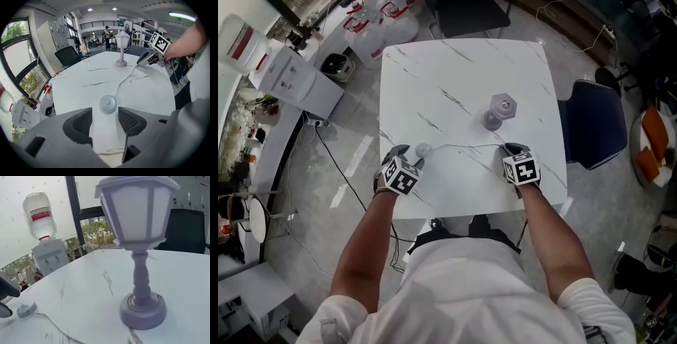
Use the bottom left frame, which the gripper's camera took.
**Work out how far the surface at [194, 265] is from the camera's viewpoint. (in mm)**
303 mm

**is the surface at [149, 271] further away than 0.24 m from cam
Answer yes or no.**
yes

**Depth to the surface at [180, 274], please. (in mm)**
261 mm

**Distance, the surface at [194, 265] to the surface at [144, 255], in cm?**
28.4 cm

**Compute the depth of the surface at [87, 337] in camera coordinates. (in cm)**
14.5 cm

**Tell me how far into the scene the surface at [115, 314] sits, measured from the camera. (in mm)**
177 mm

